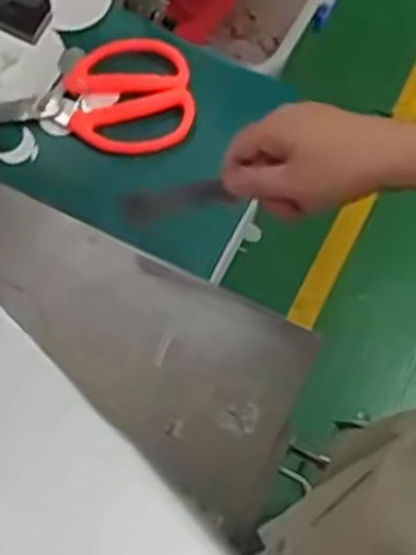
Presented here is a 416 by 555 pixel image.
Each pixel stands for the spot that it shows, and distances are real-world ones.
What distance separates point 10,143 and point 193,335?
0.771 feet

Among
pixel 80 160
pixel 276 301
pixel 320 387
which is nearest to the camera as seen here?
pixel 80 160

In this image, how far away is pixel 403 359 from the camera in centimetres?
149.8

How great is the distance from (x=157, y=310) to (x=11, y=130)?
212 millimetres

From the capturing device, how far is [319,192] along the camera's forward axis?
480 millimetres

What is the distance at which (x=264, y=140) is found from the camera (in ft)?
1.601

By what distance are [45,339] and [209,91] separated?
0.860 ft

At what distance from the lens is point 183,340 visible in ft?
1.947

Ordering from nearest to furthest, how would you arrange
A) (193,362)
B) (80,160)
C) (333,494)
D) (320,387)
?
(333,494) < (193,362) < (80,160) < (320,387)

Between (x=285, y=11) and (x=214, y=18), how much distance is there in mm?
140

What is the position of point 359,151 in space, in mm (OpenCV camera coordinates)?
(86, -72, 462)

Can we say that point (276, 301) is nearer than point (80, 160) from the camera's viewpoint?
No

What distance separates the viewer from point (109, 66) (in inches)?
27.02

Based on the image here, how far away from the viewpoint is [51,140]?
2.196 feet

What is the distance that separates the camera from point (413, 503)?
0.343 metres

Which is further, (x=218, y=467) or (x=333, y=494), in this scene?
(x=218, y=467)

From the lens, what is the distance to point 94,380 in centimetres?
56.8

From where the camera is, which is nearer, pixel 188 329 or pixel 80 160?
pixel 188 329

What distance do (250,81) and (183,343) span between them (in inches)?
9.84

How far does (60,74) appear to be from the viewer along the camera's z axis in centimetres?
69.4

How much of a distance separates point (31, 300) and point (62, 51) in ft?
0.812

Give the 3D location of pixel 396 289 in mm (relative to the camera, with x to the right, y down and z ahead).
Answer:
(346, 24, 1488)

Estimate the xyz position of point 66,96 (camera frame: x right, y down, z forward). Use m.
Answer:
(-0.123, -0.157, 0.683)
